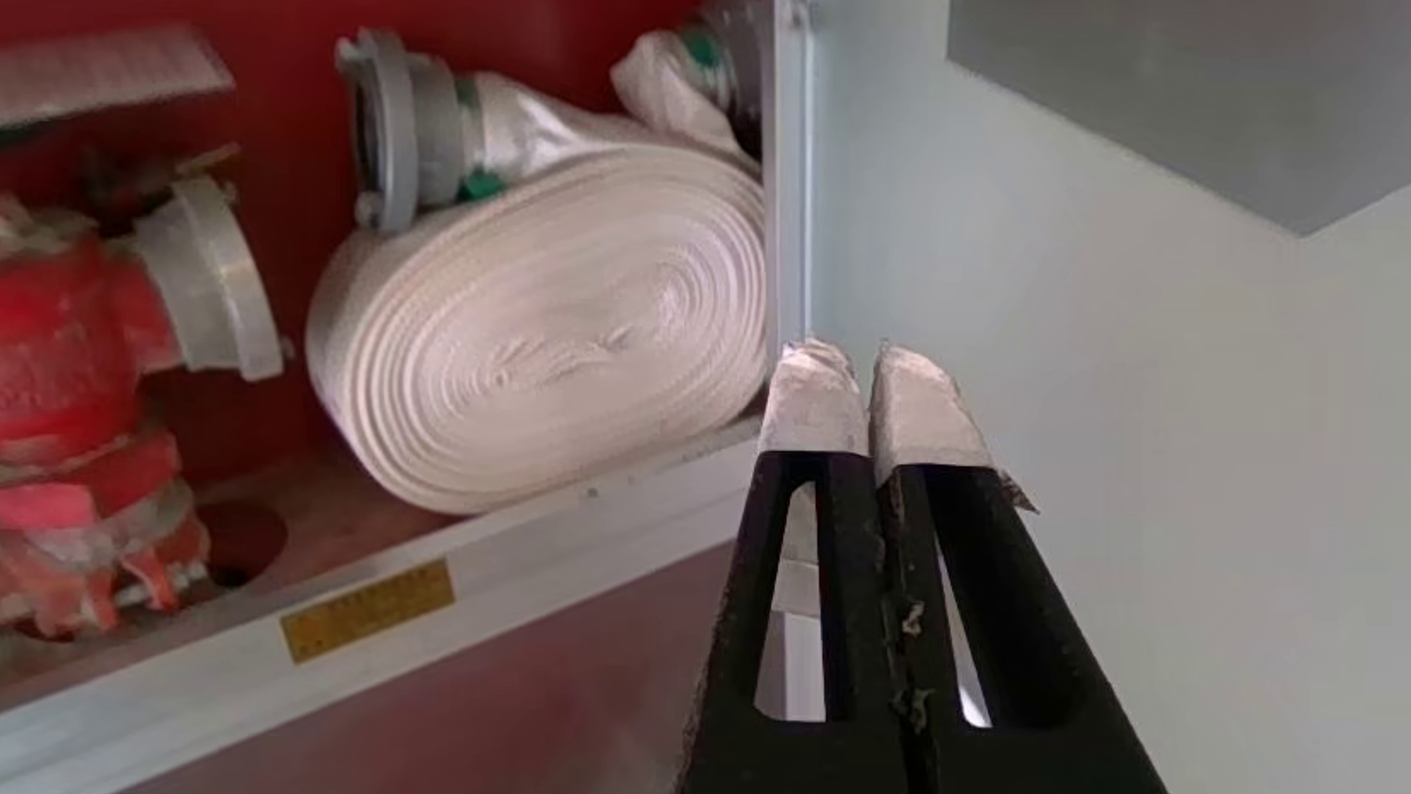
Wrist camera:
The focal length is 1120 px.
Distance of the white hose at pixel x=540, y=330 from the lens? approximately 637 mm
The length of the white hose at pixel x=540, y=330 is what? approximately 265 mm
